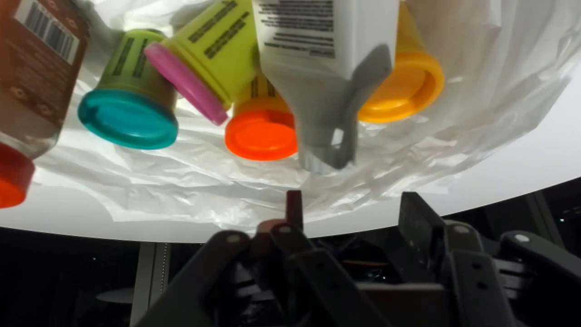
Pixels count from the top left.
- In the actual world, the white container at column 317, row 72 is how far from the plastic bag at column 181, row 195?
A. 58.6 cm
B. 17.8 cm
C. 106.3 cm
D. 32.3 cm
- B
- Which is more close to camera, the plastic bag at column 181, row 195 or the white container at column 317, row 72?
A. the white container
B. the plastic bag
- A
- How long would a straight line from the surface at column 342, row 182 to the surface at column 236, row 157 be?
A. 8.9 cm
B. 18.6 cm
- A
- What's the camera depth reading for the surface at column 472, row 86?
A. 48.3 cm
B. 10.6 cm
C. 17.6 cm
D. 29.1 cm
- C
